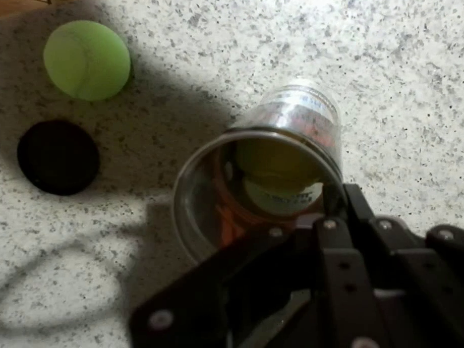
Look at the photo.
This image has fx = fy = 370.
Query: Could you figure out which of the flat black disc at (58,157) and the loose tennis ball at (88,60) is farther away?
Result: the flat black disc
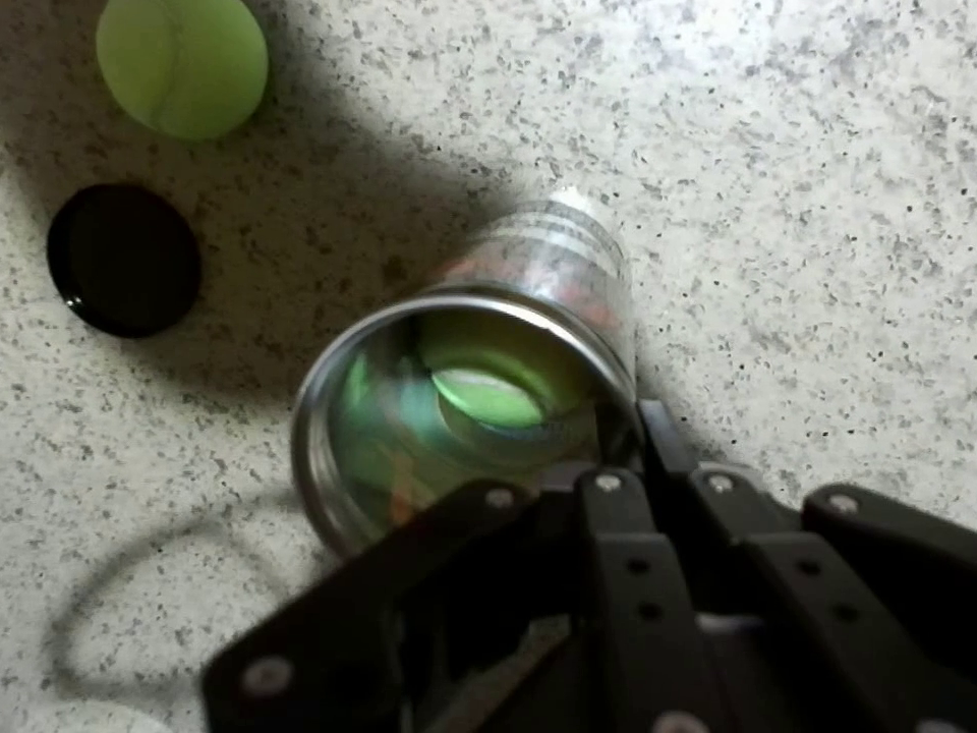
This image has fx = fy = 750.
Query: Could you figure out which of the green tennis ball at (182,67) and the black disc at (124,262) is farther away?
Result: the black disc
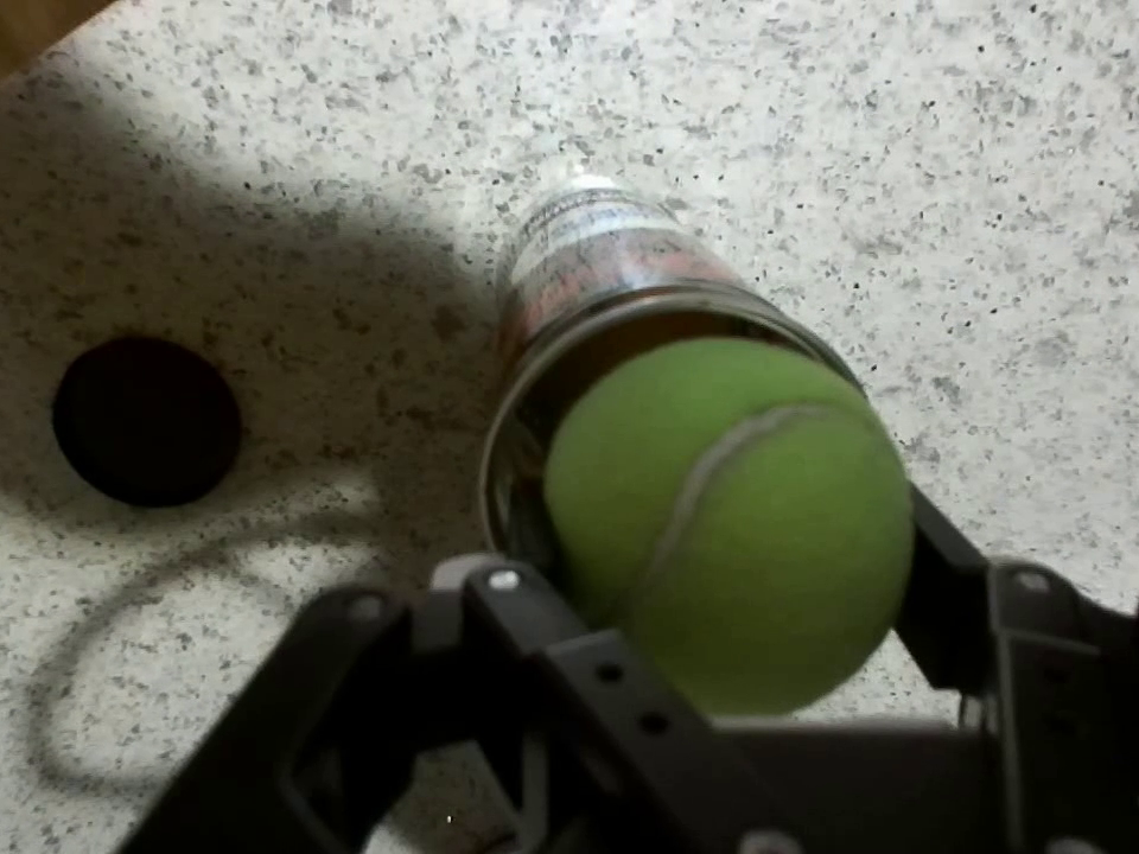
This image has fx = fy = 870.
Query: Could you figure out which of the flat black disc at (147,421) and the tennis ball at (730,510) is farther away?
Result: the flat black disc
